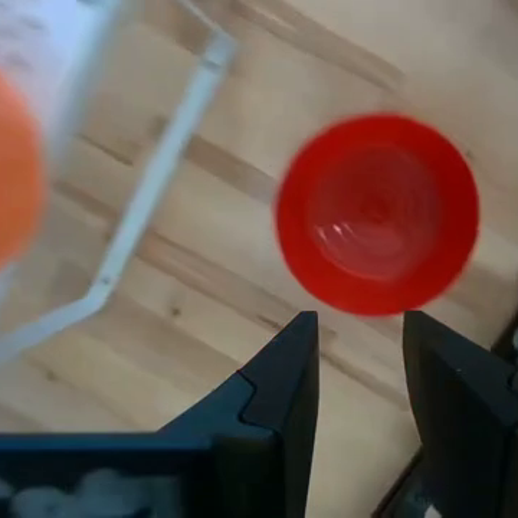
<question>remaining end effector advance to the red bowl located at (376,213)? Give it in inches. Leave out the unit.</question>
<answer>8.1</answer>
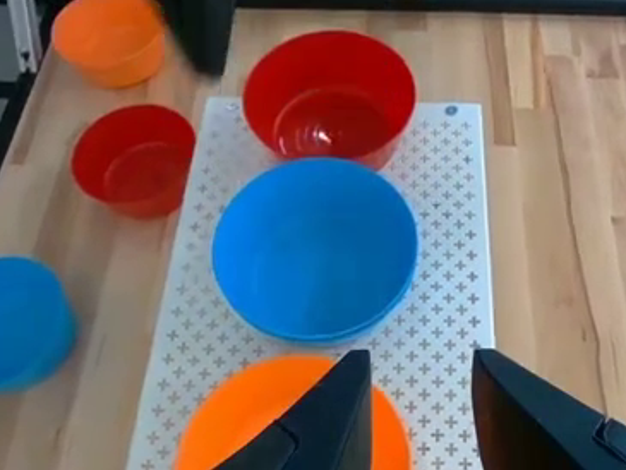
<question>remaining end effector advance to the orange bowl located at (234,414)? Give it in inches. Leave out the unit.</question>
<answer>6.4</answer>
